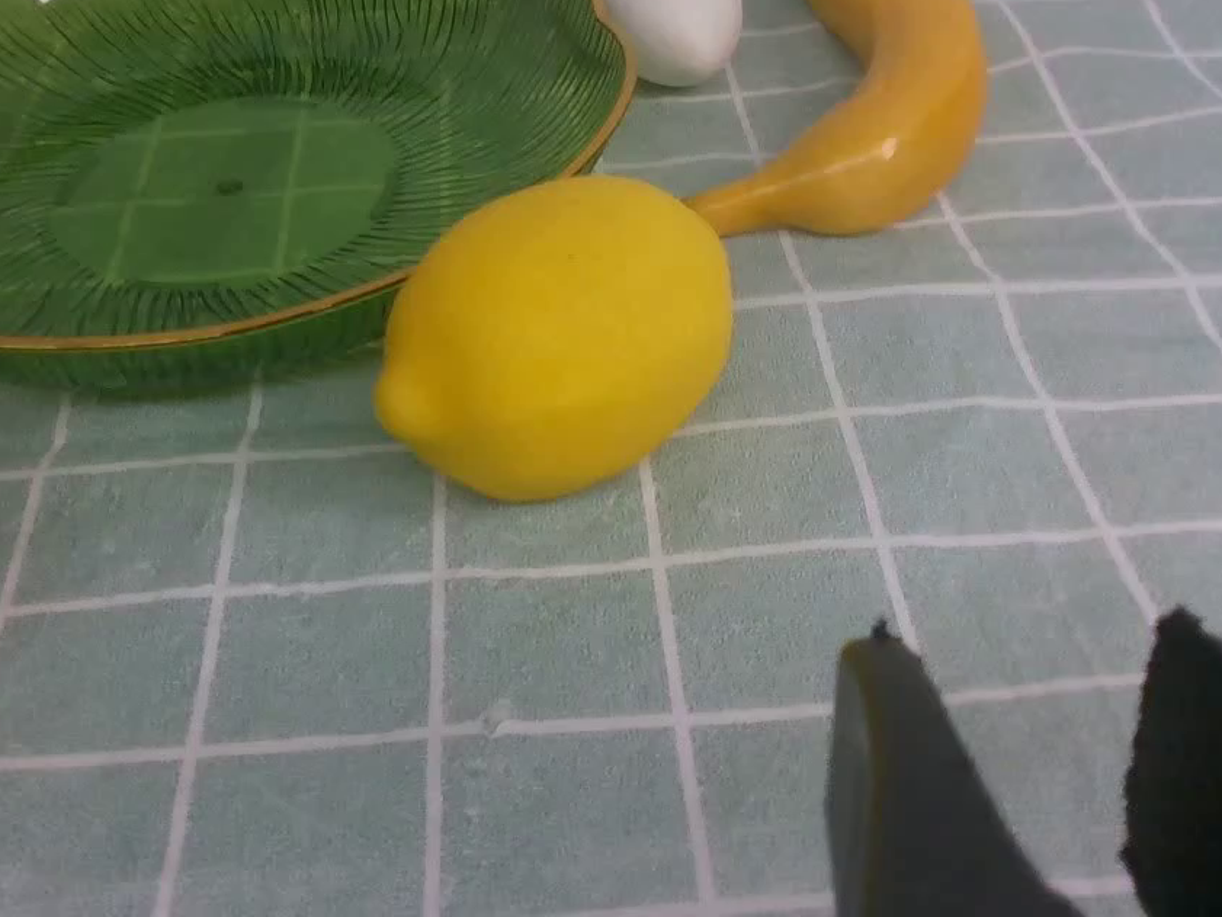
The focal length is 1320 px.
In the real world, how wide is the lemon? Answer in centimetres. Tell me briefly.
Looks like 6.4 cm.

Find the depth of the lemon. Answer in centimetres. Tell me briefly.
Close to 25.9 cm.

